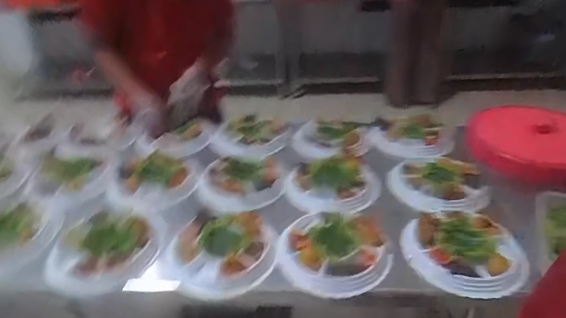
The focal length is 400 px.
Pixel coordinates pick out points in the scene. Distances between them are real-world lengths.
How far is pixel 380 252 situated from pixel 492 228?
10.78 inches

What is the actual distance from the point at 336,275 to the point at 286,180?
30.3cm

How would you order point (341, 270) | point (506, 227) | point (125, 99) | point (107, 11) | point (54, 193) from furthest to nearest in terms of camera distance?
point (107, 11), point (125, 99), point (54, 193), point (506, 227), point (341, 270)

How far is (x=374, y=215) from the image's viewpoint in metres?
0.93

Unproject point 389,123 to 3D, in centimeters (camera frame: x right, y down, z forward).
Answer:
(33.6, -11.2, 125.1)

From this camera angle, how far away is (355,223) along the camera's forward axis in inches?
35.68

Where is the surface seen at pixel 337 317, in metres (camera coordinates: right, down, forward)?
(0.135, 0.392, 0.975)

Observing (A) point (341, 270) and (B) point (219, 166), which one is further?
(B) point (219, 166)

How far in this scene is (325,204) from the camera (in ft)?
3.14

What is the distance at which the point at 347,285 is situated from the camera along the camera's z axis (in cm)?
74.7

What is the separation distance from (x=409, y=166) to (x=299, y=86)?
5.996 ft

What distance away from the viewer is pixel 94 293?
2.595 ft

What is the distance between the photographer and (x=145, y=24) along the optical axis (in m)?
1.41

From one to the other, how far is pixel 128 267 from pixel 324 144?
612mm

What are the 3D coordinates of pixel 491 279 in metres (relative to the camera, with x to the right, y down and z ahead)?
(0.388, 0.225, 0.737)

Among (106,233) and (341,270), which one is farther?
(106,233)

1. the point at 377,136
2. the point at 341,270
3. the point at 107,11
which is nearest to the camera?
the point at 341,270

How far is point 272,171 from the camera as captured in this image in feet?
3.35

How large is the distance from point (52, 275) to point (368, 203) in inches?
27.64

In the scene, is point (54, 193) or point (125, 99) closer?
point (54, 193)

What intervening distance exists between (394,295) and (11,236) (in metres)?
0.84

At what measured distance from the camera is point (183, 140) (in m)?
1.20

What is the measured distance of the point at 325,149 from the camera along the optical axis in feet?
3.74
